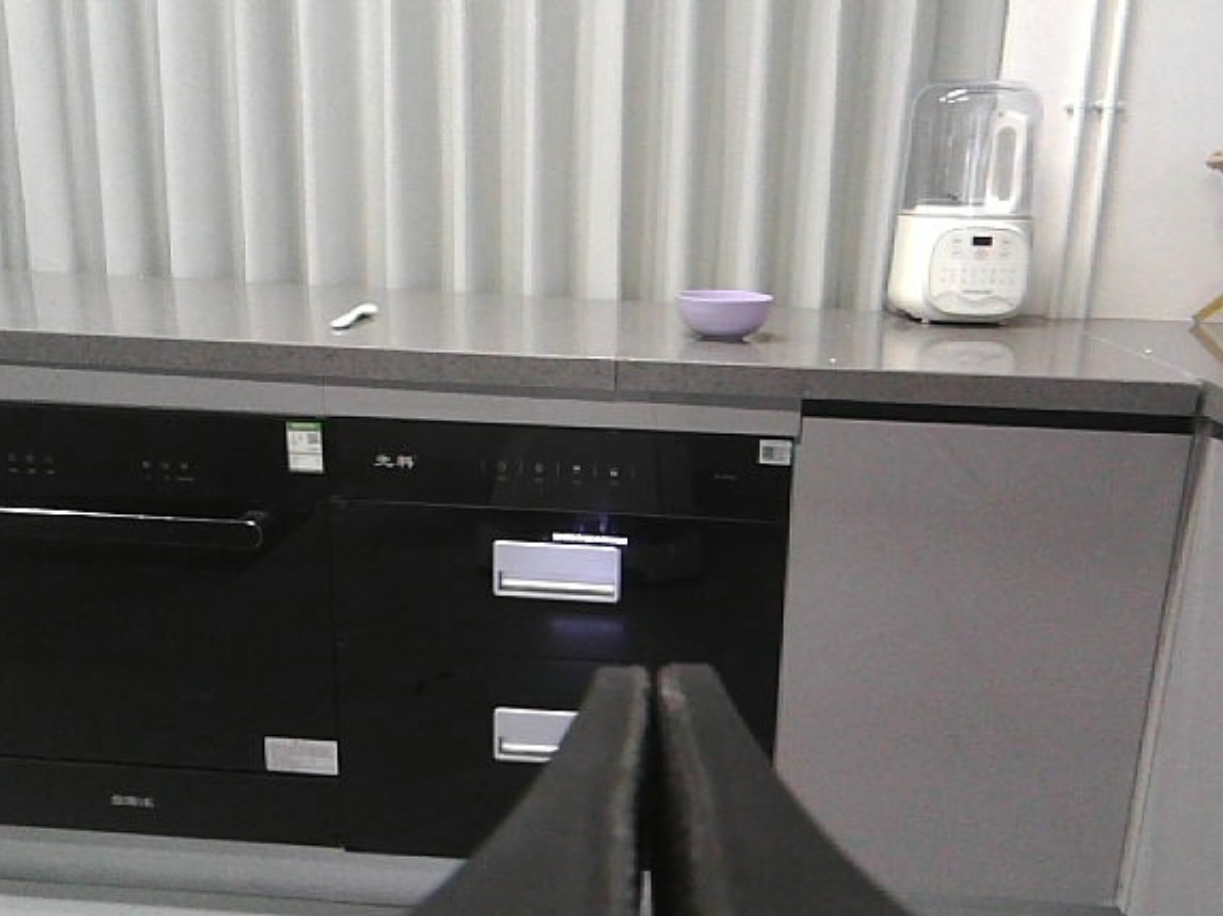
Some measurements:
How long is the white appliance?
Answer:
0.35 m
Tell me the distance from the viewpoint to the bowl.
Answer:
1.38 m
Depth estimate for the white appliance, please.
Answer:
1.59 m
